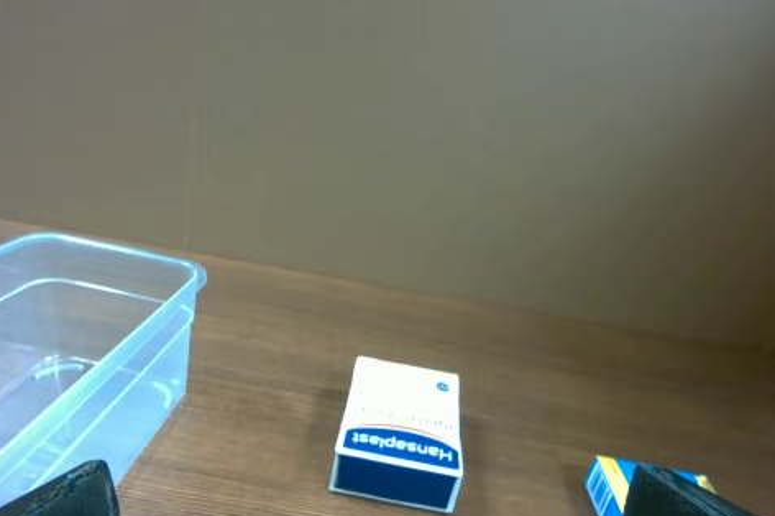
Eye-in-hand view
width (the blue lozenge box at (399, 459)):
7.7 cm
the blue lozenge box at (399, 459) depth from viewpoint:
32.3 cm
